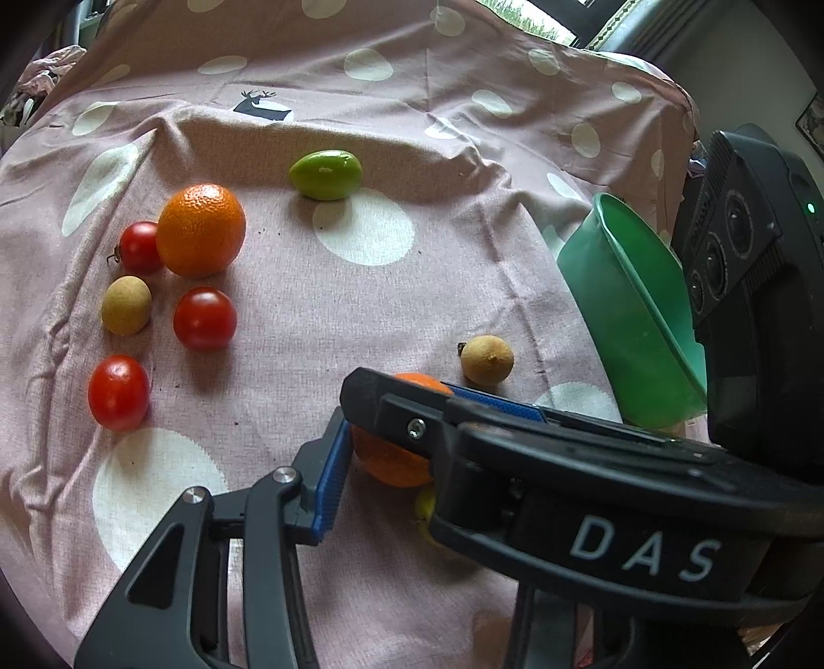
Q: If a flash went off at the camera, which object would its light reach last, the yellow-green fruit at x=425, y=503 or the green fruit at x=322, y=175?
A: The green fruit
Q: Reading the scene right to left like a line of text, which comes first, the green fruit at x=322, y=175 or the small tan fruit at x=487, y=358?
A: The small tan fruit
